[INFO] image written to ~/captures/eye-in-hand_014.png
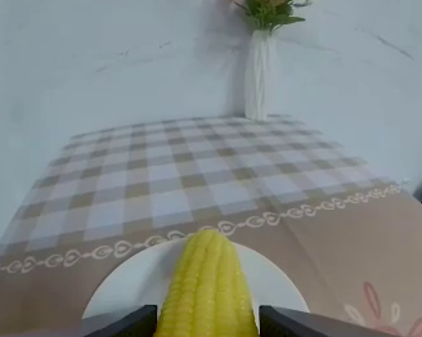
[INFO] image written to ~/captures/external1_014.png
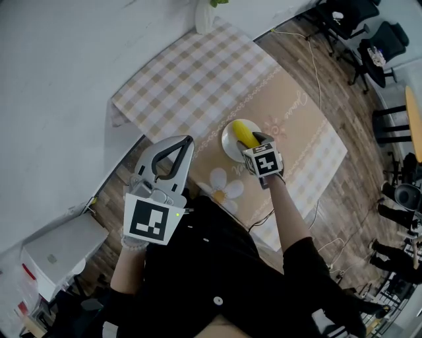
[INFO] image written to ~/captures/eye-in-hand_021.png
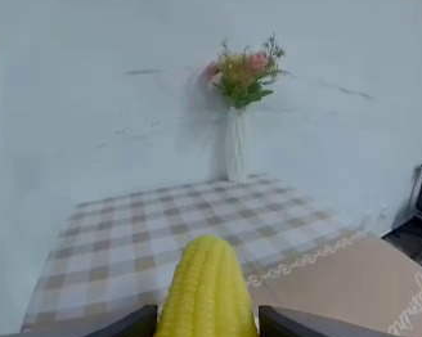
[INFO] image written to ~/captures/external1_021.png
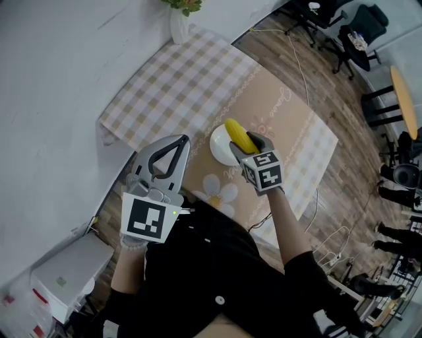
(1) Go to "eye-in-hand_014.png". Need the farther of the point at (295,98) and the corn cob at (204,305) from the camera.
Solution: Looks like the point at (295,98).
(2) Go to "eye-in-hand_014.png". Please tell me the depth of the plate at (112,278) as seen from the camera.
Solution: Its depth is about 12.2cm.
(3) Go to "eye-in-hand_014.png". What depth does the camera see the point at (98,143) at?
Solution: It's 37.7cm away.
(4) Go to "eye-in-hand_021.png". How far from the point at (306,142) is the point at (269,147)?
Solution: Somewhere around 16.9cm.
